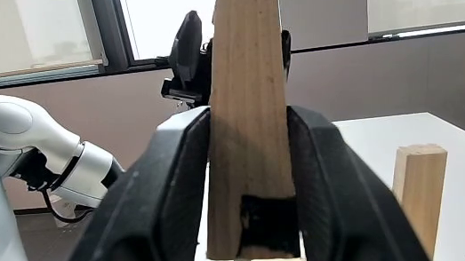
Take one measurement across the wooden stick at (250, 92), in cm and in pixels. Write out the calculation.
Physical size: about 2.9 cm
Endpoints: (211, 95), (284, 91)
Size in pixels = sqrt((284 - 211)^2 + (95 - 91)^2) = 73 px
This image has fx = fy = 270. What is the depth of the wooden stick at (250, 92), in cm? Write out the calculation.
Depth = focal length * physical size / size in pixels = 270 * 2.9 / 73 = 10.7 cm
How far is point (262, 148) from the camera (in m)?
0.098
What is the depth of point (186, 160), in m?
0.069
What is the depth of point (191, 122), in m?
0.084
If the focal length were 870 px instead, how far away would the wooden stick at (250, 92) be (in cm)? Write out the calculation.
Depth = focal length * physical size / size in pixels = 870 * 2.9 / 73 = 34.6 cm
